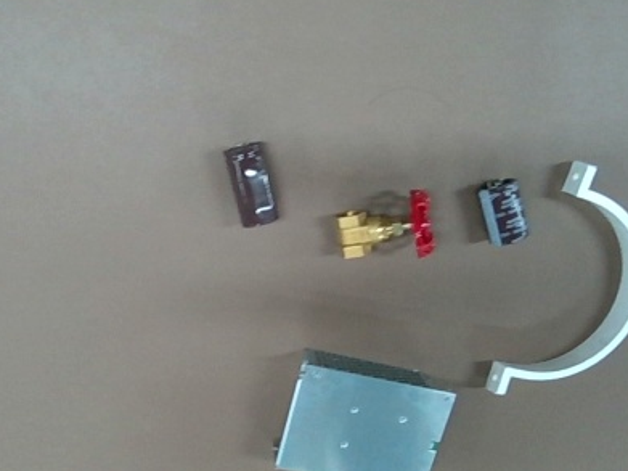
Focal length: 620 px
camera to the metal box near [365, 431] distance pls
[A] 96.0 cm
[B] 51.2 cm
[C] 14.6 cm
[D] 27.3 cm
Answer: B
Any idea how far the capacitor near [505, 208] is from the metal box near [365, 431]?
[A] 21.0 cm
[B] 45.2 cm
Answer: A
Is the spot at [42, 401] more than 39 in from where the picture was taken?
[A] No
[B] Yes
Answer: A
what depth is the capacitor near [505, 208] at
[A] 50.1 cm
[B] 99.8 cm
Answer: A
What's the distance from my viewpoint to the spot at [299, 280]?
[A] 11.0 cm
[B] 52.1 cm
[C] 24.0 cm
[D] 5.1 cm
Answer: B
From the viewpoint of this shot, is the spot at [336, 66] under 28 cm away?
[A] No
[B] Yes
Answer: A
